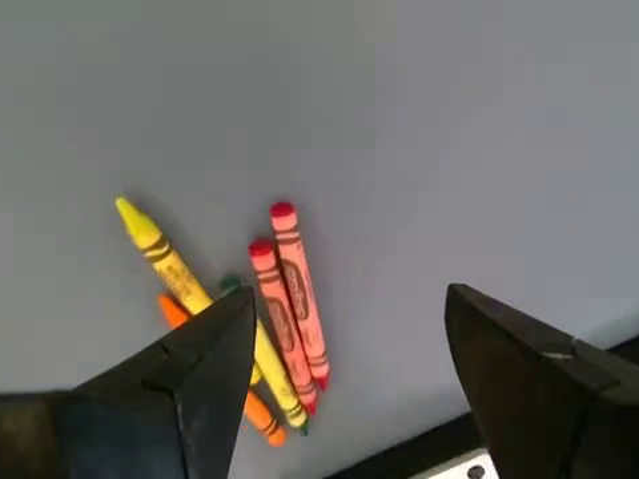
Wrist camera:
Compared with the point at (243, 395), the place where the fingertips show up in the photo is higher.
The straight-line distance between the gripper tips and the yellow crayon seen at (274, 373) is 3 inches.
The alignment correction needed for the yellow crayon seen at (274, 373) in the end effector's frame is 1 inch to the left and 2 inches down.
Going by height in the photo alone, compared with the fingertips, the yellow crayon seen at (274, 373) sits lower.
